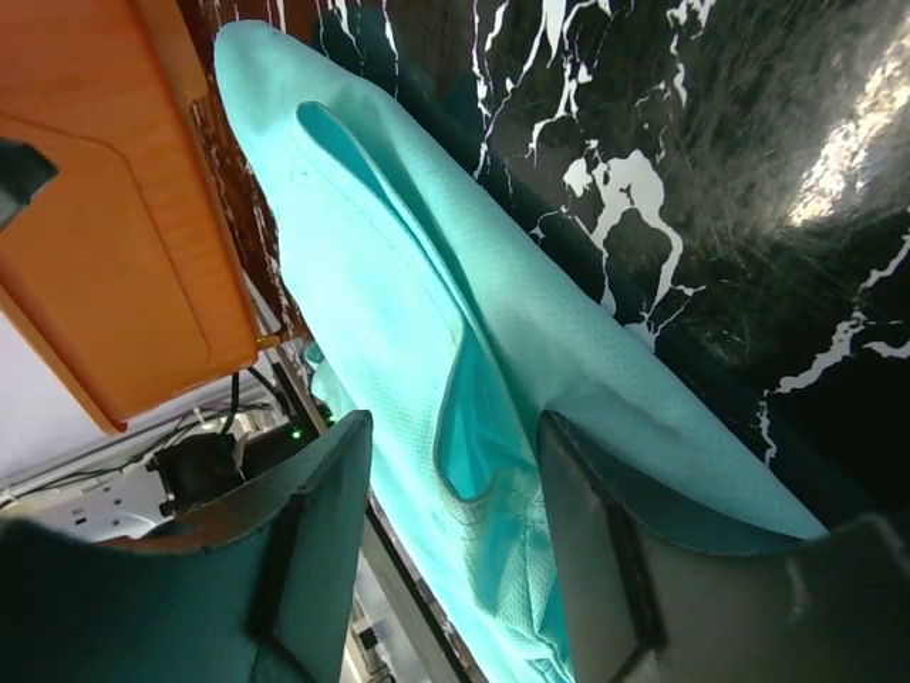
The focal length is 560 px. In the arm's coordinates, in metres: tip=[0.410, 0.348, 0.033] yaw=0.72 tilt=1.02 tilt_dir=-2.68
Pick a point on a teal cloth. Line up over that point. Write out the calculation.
Teal cloth: at (450, 327)
Spot straight below the gripper: (454, 420)
Offset right in the picture ≈ -0.009 m
Offset up in the picture ≈ 0.023 m
Picture right, in the arm's axes = (cos(yaw), sin(yaw)) = (cos(0.72), sin(0.72)) = (0.752, 0.659)
Picture up, in the arm's axes = (-sin(yaw), cos(yaw)) = (-0.659, 0.752)
Move = offset right × picture right + offset up × picture up = -0.009 × (0.752, 0.659) + 0.023 × (-0.659, 0.752) = (-0.022, 0.011) m
Target = tip + move = (0.410, 0.348) + (-0.022, 0.011) = (0.388, 0.359) m
Distance to move = √((-0.022)² + 0.011²) = 0.025 m
Lined up before moving (within 0.02 m)? 0.025 ≥ 0.02, so no
